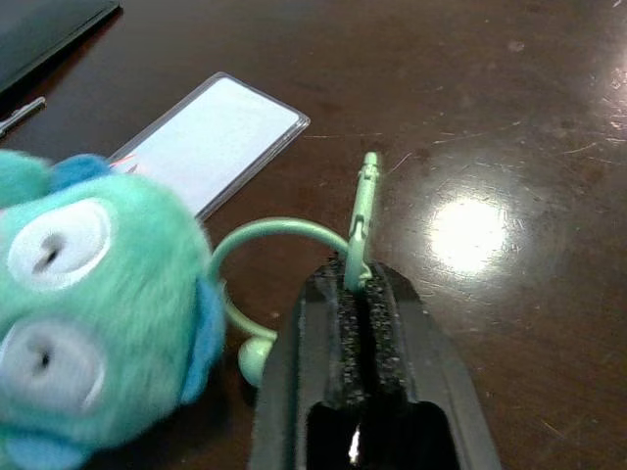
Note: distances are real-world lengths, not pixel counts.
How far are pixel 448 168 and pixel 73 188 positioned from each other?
12.5cm

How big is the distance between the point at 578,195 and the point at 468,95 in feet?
0.20

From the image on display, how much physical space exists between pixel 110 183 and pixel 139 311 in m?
0.04

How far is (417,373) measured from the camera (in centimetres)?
6.3

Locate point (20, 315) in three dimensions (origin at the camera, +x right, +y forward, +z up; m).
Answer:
(-0.062, 0.085, -0.017)

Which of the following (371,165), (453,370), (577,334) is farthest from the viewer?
(371,165)

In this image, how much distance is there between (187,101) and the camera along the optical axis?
0.18 m

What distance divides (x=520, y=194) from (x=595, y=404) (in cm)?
7.0

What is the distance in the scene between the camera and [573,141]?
0.499ft

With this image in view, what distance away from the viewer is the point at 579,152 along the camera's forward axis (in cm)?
14.9

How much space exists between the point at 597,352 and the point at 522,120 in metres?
0.09

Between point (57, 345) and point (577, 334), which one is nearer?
point (57, 345)

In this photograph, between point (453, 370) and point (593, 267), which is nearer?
point (453, 370)

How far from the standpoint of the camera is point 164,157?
16.7cm

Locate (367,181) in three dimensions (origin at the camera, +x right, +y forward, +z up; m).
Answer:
(0.018, 0.130, 0.017)

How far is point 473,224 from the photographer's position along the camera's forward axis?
13.8cm

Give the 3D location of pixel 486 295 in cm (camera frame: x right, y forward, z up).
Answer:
(5.4, 12.3, -1.9)

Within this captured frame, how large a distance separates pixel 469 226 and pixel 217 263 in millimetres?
86

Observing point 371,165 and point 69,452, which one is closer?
point 69,452

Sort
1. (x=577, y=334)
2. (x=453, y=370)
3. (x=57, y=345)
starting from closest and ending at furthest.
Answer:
(x=453, y=370) < (x=57, y=345) < (x=577, y=334)

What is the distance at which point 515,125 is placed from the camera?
0.523 ft

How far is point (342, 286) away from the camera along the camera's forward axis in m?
0.08

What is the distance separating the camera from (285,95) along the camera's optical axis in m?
0.18
